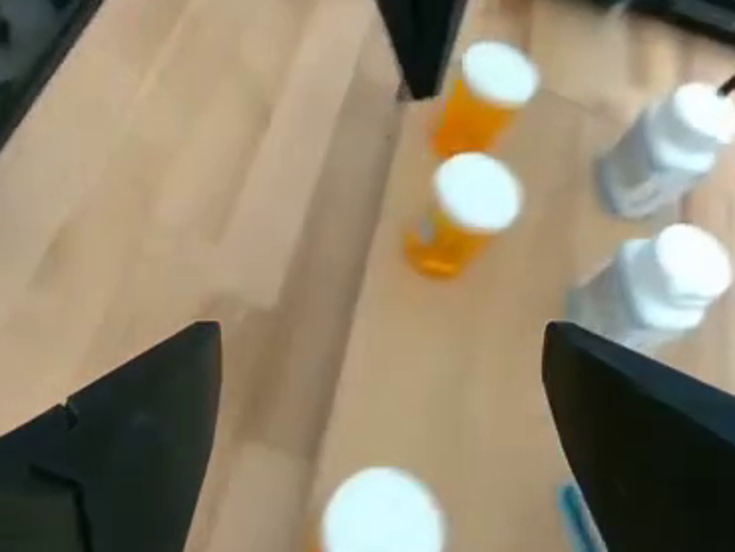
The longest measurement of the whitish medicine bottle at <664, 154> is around 0.091 meters.
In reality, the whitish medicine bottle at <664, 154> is 0.049 meters wide.
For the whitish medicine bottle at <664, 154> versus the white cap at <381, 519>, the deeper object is the whitish medicine bottle.
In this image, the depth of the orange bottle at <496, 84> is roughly 0.371 meters.
